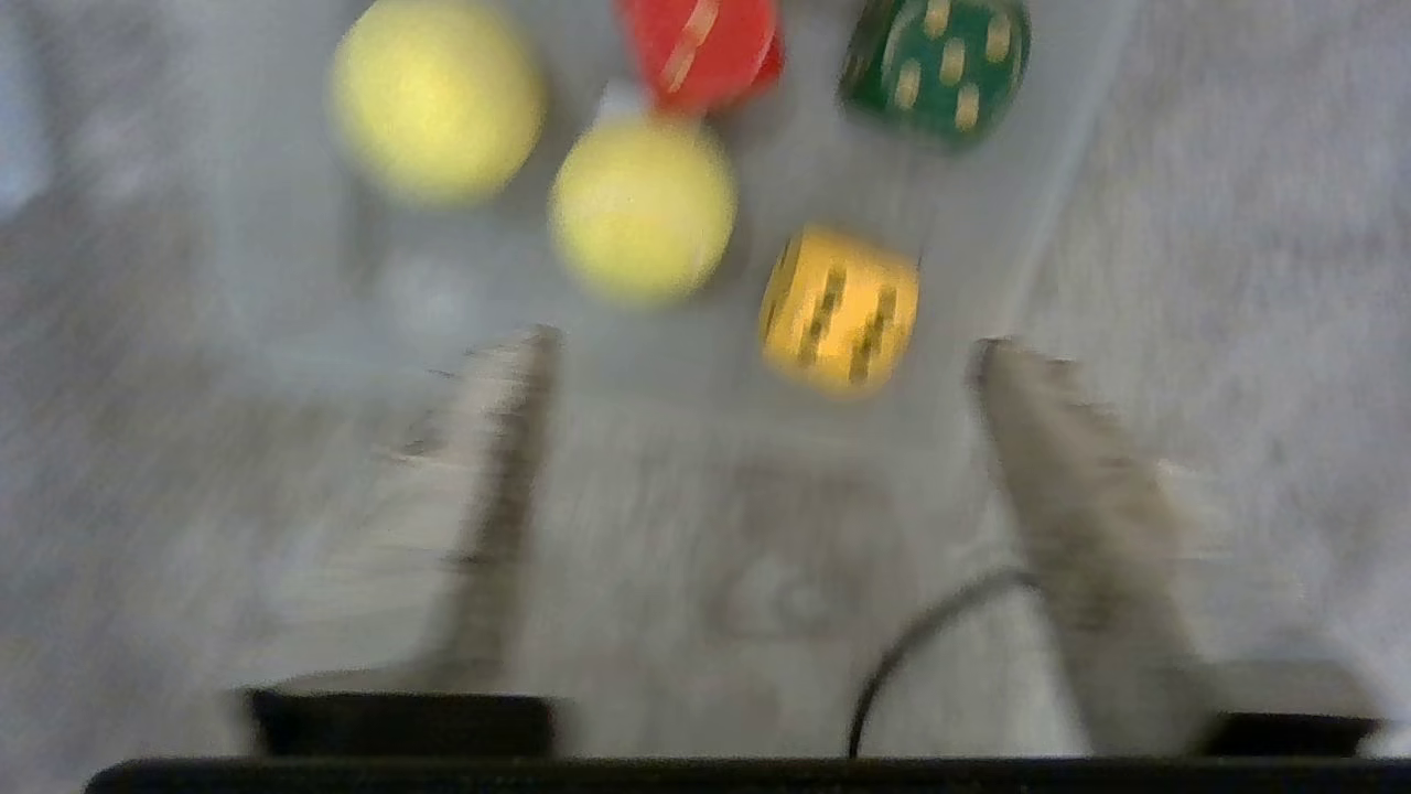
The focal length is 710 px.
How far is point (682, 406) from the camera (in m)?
0.334
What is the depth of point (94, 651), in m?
0.378
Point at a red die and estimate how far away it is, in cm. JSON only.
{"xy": [708, 42], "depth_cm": 22.8}
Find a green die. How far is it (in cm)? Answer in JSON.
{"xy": [938, 53], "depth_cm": 23.0}
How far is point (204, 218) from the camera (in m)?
0.294
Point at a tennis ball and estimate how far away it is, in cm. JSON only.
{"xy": [644, 189], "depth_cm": 24.1}
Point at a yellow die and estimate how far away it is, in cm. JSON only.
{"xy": [840, 296], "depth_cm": 26.5}
